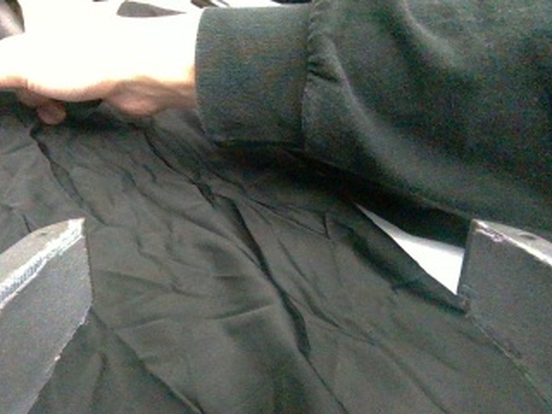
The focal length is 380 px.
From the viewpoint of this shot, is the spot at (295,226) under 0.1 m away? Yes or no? no
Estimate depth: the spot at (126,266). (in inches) 7.0
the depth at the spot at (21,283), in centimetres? 5.8
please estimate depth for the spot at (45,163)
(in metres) 0.214
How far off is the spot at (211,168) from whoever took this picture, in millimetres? 244
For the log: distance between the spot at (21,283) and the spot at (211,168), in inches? 7.5
